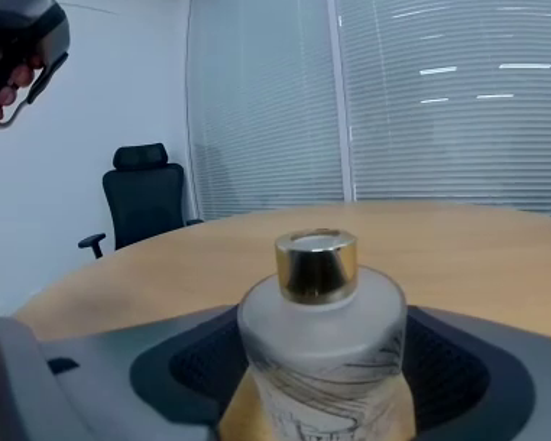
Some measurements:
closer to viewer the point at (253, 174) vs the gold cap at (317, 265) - the gold cap at (317, 265)
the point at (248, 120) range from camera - 1.042 meters
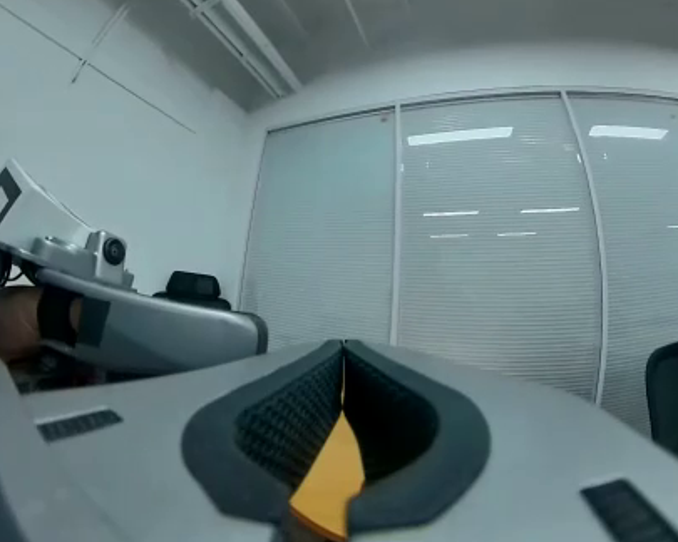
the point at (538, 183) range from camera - 1.083 meters
